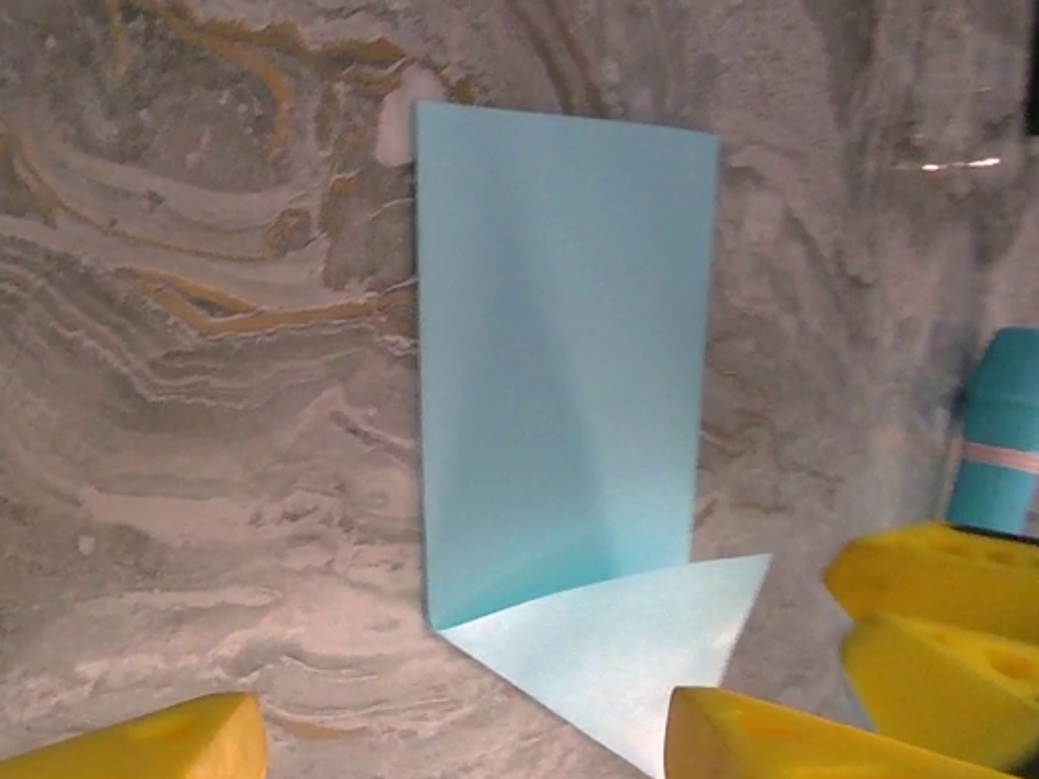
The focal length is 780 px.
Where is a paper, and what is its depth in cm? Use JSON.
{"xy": [563, 225], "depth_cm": 17.0}
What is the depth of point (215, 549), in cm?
12.7
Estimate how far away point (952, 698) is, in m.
0.16
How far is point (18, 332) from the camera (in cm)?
10.1
